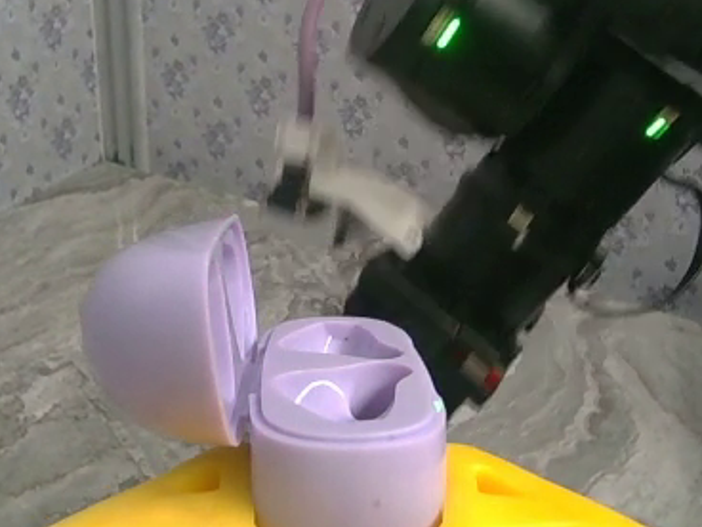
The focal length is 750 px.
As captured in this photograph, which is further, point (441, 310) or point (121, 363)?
point (441, 310)

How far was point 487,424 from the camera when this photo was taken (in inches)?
21.68

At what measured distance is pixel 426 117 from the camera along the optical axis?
0.876ft

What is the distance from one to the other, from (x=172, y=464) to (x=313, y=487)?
450 mm

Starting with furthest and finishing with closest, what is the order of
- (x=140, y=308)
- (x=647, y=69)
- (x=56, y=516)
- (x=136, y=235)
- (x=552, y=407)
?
1. (x=136, y=235)
2. (x=552, y=407)
3. (x=56, y=516)
4. (x=647, y=69)
5. (x=140, y=308)

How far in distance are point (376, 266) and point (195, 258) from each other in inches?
8.33

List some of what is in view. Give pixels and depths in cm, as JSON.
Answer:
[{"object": "purple charging case", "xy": [344, 463], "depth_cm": 6.9}]

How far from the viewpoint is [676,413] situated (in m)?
0.577

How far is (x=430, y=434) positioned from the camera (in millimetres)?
73

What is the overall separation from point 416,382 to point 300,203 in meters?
0.241

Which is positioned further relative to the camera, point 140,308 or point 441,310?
point 441,310

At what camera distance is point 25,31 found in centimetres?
75.9

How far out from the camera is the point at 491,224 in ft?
0.929

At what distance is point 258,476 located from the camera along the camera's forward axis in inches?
2.90

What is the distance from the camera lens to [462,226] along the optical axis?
0.954 ft

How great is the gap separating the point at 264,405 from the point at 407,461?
0.015m

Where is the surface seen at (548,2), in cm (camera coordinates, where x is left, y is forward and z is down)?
(-6.5, 24.1, -8.5)

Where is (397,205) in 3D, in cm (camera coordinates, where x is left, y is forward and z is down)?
(-1.9, 30.9, -2.4)
